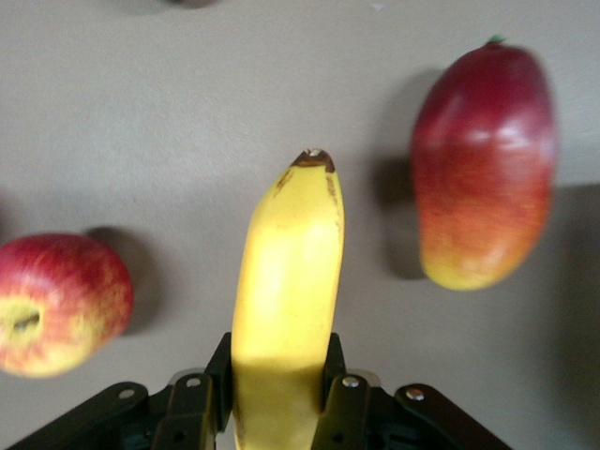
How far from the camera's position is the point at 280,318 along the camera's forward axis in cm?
12.8

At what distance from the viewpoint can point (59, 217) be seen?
0.229 meters

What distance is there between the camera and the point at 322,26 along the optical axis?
0.205 meters

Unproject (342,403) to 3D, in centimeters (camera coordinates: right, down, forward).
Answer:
(1.1, 5.0, 10.4)

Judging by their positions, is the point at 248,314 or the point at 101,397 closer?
the point at 101,397

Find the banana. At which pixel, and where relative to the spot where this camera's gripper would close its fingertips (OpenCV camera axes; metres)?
[287,281], offset (0.005, -0.044, -0.037)

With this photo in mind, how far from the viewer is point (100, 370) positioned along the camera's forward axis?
9.72 inches

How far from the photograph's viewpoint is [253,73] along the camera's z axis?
0.211 m

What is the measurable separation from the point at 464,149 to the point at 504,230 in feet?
0.139

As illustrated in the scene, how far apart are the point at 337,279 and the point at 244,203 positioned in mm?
105

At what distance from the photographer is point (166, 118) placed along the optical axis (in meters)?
0.216

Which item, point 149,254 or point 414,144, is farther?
point 149,254

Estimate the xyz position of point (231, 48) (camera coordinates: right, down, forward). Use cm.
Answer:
(-4.2, -10.4, 20.9)

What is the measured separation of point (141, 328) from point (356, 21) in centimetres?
23.3

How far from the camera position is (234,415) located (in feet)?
0.450

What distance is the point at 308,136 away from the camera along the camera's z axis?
215mm

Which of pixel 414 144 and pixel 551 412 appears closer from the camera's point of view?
pixel 414 144

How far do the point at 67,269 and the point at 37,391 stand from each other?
0.140 metres
